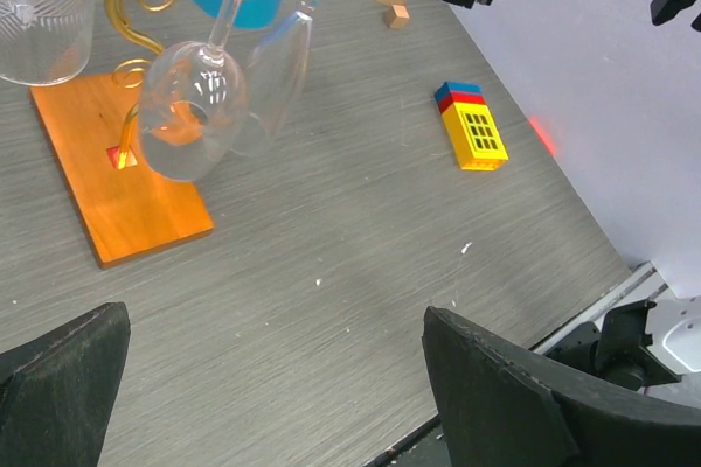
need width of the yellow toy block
7.0 cm
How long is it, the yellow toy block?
10.5 cm
